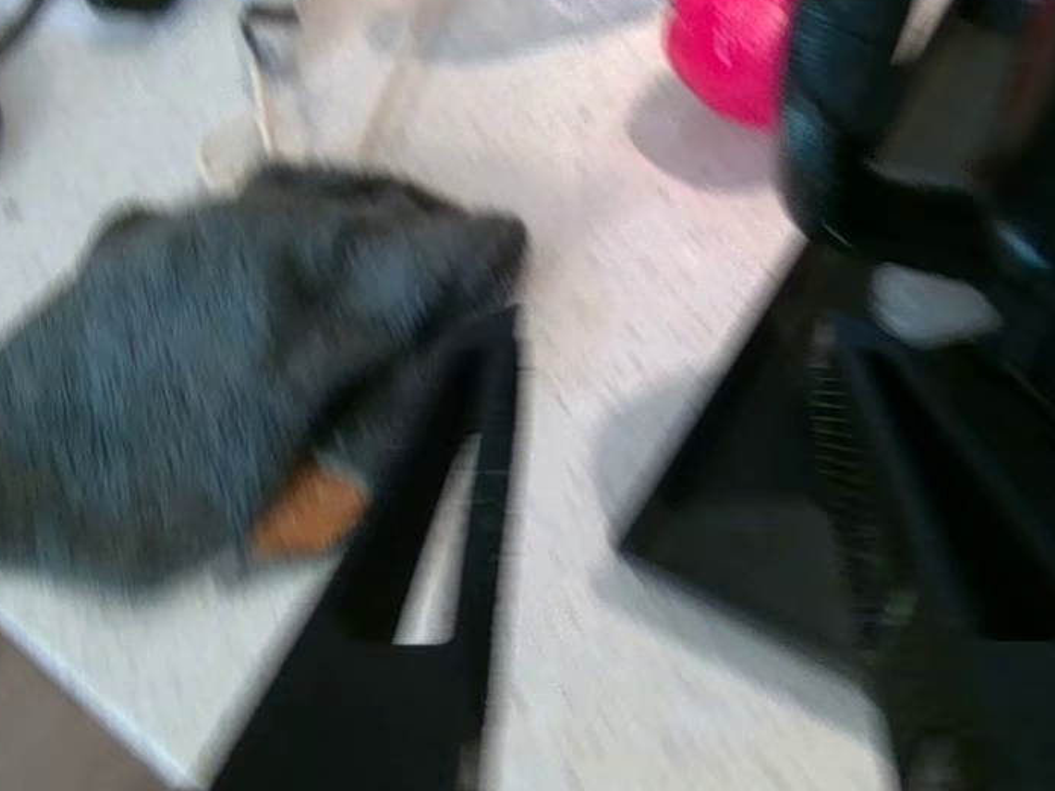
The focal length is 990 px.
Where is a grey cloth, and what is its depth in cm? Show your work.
Pixel: (216, 360)
Endpoints: (35, 568), (406, 182)
Size in the image = √((406 − 35)² + (568 − 182)²) = 535 px
True size ≈ 16.1 cm
Depth = focal length × true size ÷ size in the image = 990 × 16.1 ÷ 535 = 29.8 cm
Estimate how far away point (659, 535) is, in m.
0.26
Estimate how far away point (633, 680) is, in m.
0.26
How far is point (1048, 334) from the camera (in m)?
0.25
